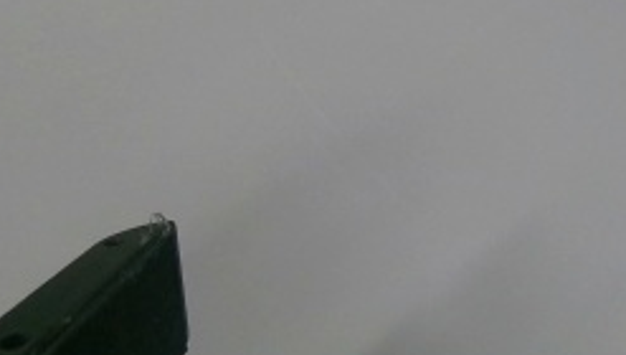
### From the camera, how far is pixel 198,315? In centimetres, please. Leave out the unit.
16.4

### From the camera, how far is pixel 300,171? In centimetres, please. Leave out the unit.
19.2

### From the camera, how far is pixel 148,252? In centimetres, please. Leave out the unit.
8.4

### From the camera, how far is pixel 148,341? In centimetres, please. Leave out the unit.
8.2

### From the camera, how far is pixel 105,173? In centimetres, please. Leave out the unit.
20.5

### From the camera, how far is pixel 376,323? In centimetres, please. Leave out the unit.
15.3

